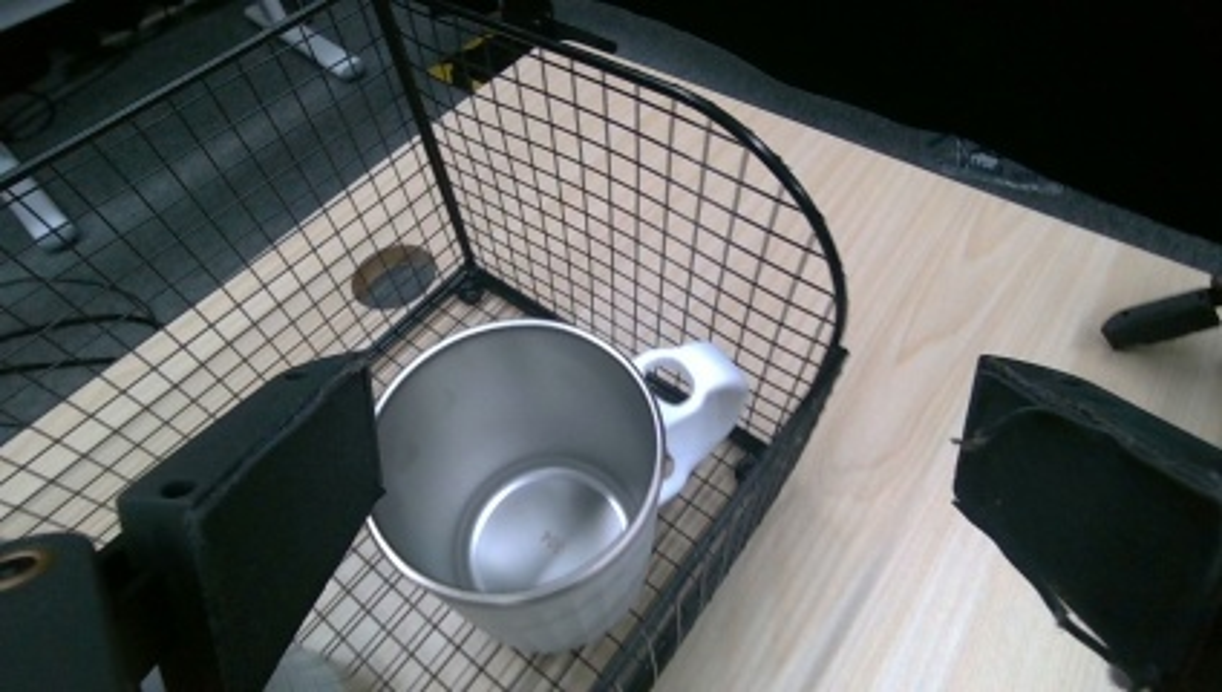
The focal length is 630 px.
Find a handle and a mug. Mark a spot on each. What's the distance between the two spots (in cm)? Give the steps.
Handle: at (698, 419), depth ≈ 19.7 cm
Mug: at (540, 454), depth ≈ 27.0 cm
Difference across the image ≈ 6.3 cm
Depth difference = 27.0 - 19.7 = 7.3 cm
Straight-line distance = √(difference across the image² + depth difference²) = √(6.3² + 7.3²) = 9.6 cm
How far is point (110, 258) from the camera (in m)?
1.254
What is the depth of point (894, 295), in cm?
33.6
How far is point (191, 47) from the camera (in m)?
1.757
